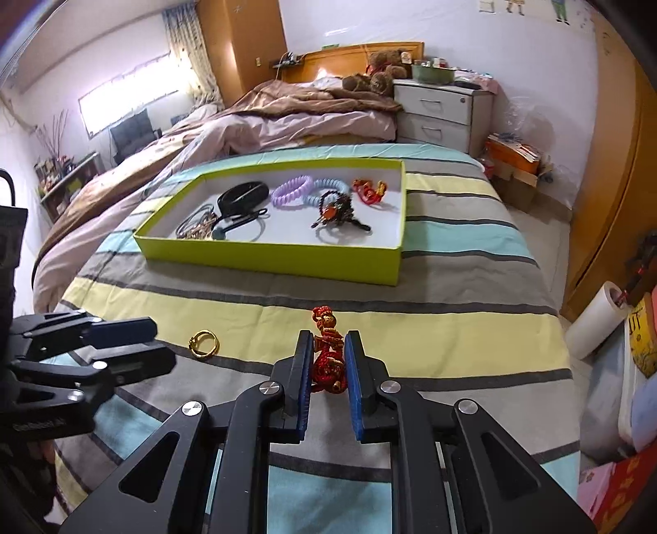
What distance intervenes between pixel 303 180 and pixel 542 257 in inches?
43.16

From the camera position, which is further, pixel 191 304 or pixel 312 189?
pixel 312 189

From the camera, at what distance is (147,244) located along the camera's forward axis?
22.0 centimetres

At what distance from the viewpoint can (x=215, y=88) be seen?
1.980 metres

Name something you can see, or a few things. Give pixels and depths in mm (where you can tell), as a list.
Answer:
- shallow lime-green cardboard tray [263, 256]: 183 mm
- red knotted cord charm [327, 354]
- gold ring [203, 344]
- striped bedspread [451, 287]: 161 mm
- black band [242, 197]

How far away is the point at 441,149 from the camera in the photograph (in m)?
0.336

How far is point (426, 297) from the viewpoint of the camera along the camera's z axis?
0.160 meters

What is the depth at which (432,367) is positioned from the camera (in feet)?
0.421

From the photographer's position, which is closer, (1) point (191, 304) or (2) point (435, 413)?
(2) point (435, 413)

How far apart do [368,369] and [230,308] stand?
0.126 metres

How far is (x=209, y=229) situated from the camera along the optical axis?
9.98 inches

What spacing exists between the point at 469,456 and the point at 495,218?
23.2 centimetres

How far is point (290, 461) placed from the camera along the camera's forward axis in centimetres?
10.1

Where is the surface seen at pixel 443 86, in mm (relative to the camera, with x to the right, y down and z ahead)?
(501, -811, 768)

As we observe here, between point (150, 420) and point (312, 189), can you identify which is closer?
point (150, 420)

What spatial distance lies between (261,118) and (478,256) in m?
0.952

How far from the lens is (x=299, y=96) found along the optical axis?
3.581 ft

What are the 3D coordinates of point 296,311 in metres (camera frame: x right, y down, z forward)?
(-0.020, 0.024, 0.170)
